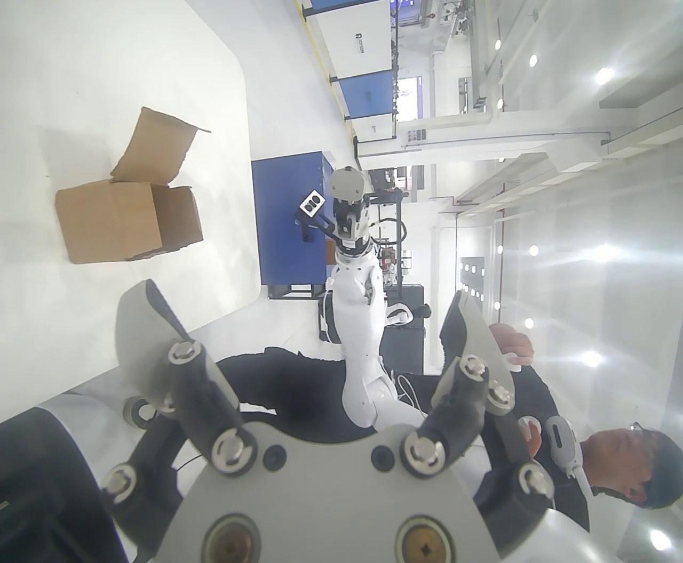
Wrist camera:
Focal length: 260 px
How far away from the viewer does the surface at x=224, y=124 sit? (Unit: meters)

Depth: 0.54 m.

What distance is the surface at x=477, y=406 from the camera at? (Unit: meters)

0.07 m or so.

How far away from the viewer does the surface at x=322, y=354 sit? (Unit: meters)

The surface at x=322, y=354 sits about 3.64 m away.

The surface at x=477, y=101 — depth? (Unit: meters)

Depth: 5.33 m.

